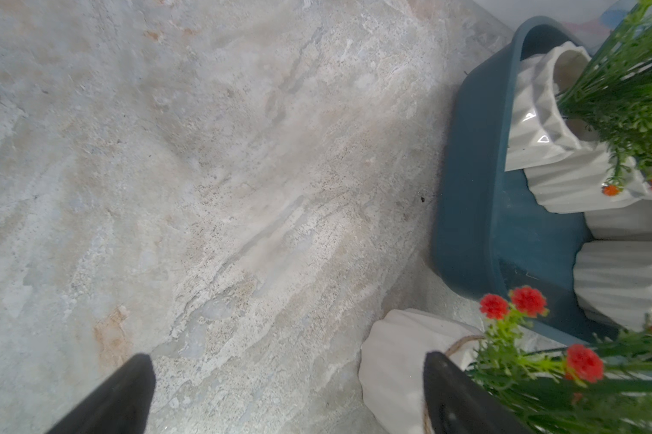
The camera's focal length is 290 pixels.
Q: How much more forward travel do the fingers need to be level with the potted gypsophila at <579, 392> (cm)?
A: ~1.5 centimetres
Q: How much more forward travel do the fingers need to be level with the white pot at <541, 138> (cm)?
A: ~17.3 centimetres
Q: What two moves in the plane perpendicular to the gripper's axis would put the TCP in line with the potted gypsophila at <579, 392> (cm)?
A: 12.8 centimetres right, 3.9 centimetres down
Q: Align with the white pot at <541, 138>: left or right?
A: right
